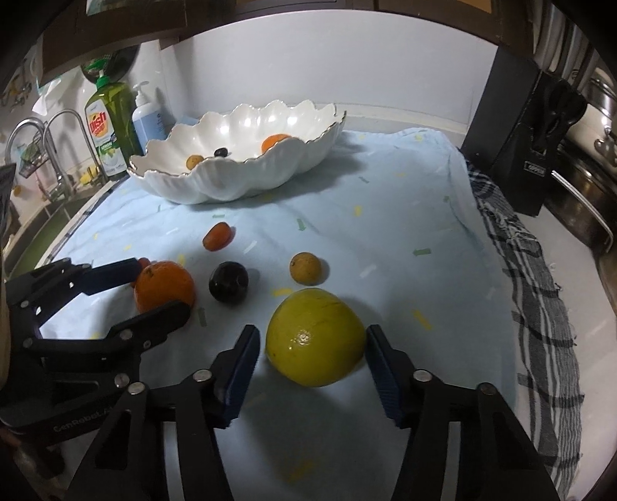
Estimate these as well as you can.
If the yellow lemon were nudged slightly to the left in the image, would the gap between it and the pump bottle at (x=149, y=115) in the photo shrink? Return JSON.

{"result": "yes"}

Suppose the pump bottle at (x=149, y=115) was accidentally set down in the yellow lemon's spot. To return it, should it go left or right in this view? Return JSON.

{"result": "left"}

If a depth image from this camera shows near things brighter, would the yellow lemon appear brighter than the pump bottle at (x=149, y=115)? Return JSON.

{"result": "yes"}

Which would a tape measure from the camera show a smaller reading for, the yellow lemon or the pump bottle at (x=149, y=115)? Return JSON.

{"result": "the yellow lemon"}

